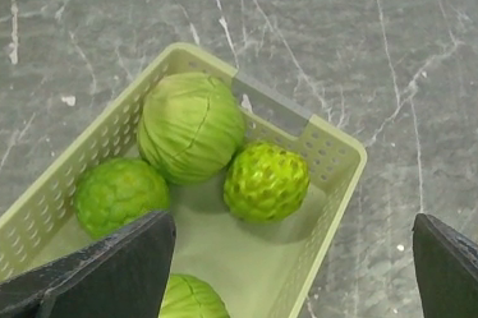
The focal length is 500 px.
* **fingertip distance (the basket at column 19, row 230) (centimeters):** 29.4
